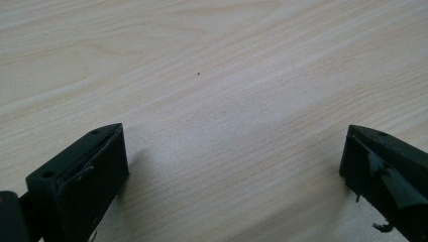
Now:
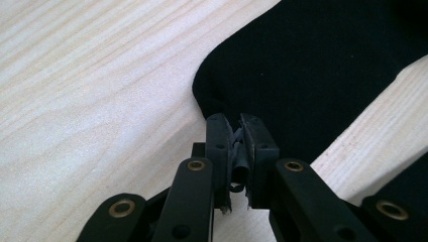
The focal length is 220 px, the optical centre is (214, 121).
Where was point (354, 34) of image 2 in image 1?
out of view
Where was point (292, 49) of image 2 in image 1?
out of view
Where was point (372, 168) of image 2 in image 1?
out of view
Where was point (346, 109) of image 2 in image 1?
out of view
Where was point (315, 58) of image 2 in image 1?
out of view
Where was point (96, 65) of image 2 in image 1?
out of view
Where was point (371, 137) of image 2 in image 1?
out of view
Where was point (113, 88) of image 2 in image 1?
out of view
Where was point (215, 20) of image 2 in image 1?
out of view
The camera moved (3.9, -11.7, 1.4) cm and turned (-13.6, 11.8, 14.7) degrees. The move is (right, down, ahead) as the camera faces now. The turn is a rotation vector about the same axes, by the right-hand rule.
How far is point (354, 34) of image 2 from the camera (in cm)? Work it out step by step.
Match in image 1: out of view, so can't triangulate
Depth ≈ 14.1 cm
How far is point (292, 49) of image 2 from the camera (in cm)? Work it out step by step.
Match in image 1: out of view, so can't triangulate
Depth ≈ 13.3 cm
